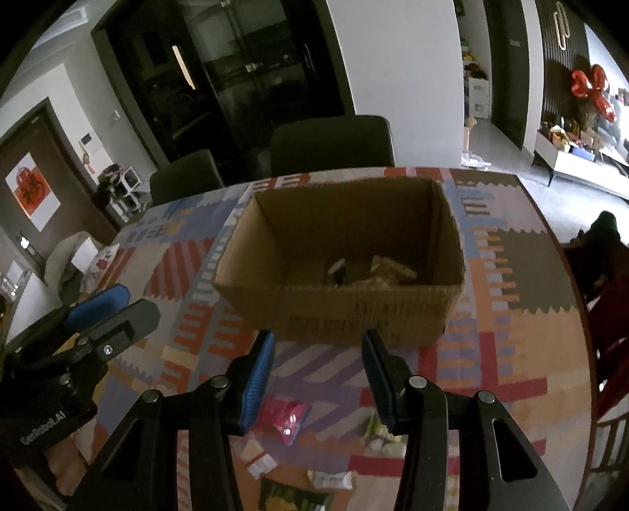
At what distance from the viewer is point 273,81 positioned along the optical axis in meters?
1.066

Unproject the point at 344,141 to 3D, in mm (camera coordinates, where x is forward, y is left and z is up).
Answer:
(585, -72, 348)

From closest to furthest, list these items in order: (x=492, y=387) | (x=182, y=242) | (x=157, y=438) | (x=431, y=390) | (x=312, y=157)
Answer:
(x=157, y=438) < (x=431, y=390) < (x=492, y=387) < (x=182, y=242) < (x=312, y=157)

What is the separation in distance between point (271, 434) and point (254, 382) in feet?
0.799

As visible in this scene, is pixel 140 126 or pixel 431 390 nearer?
pixel 431 390

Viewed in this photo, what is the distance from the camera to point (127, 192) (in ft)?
4.958

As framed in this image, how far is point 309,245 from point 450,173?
39.6cm

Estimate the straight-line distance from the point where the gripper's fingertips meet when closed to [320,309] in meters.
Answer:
0.089

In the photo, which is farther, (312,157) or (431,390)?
(312,157)

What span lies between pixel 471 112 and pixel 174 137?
3.490 meters

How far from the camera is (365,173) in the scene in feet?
1.794

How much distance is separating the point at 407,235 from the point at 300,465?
333 millimetres

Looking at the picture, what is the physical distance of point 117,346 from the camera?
0.083 metres

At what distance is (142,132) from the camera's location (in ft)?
4.149

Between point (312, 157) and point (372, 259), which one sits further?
point (312, 157)

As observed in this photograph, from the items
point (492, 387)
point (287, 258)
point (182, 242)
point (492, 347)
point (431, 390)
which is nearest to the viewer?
point (431, 390)

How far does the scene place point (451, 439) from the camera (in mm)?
199

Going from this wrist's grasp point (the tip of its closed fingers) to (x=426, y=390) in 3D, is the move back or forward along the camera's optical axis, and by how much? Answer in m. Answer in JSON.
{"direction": "back", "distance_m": 0.059}

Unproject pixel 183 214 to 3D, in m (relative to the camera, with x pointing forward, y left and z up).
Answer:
(0.673, 0.429, 0.178)

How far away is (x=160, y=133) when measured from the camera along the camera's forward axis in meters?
1.394

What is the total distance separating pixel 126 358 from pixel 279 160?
0.676 meters

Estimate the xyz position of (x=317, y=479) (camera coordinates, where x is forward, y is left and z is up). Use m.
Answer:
(0.203, 0.001, -0.241)

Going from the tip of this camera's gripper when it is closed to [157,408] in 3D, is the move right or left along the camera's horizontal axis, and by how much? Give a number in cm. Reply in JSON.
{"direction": "left", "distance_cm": 5.5}

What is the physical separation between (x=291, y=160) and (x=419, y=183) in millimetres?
512

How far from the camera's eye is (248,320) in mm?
283

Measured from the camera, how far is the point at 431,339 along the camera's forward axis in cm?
24.2

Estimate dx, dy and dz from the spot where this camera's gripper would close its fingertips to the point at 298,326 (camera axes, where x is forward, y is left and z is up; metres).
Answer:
(0.138, 0.023, -0.025)
